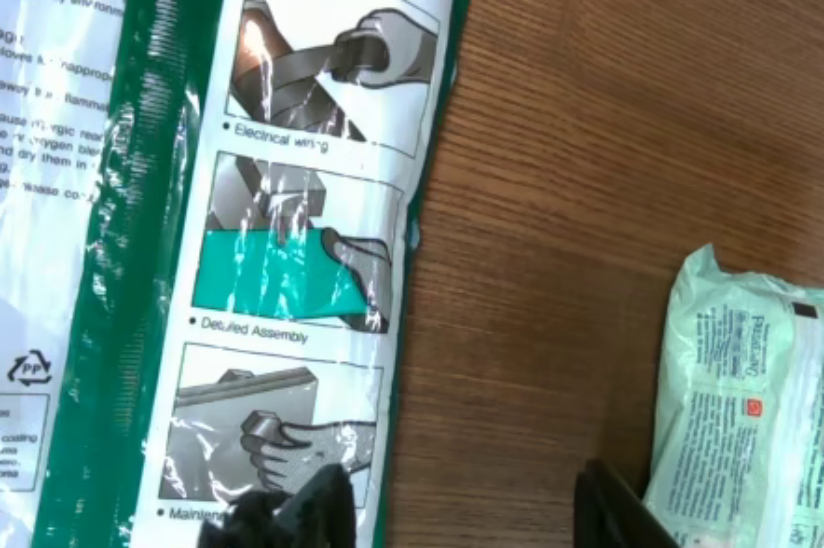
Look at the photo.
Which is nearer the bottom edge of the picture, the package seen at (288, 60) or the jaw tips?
The jaw tips.
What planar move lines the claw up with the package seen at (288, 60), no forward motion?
44 mm left; 56 mm up.
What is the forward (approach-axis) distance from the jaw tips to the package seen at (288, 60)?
87 mm.
